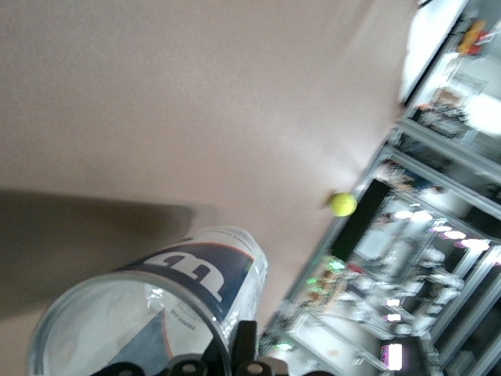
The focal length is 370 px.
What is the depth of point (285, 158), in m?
0.45
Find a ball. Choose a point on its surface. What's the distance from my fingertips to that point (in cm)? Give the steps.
Where the fingertips would meet: pixel (235, 355), depth ≈ 16.4 cm
Ball: pixel (342, 203), depth ≈ 87.4 cm
Forward = object depth − fingertip depth = 87.4 − 16.4 = 71.0 cm
Right of the fingertips ≈ 21.2 cm
Down from the fingertips ≈ -9.3 cm
Straight-line distance = √(forward² + right² + down²) = √(71.0² + 21.2² + (-9.3)²) = 74.7 cm
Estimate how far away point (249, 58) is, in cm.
25.9
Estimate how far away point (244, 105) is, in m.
0.29
